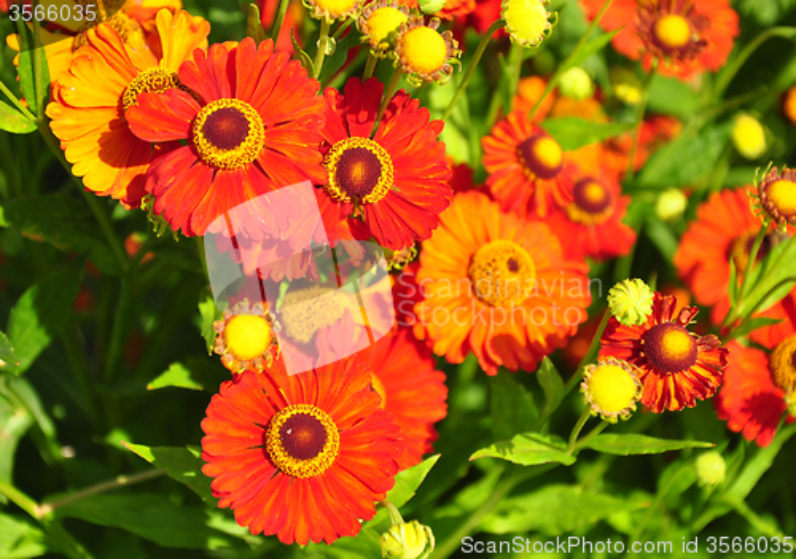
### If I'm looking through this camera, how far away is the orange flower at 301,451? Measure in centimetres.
26.7 cm

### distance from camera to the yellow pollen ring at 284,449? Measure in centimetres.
27.0 cm

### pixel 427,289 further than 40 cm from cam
no

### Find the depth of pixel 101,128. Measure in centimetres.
26.0 cm

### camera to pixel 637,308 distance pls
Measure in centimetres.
26.7 cm

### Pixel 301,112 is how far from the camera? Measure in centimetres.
25.0 cm

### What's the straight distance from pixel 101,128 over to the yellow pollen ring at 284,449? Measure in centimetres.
9.1 cm

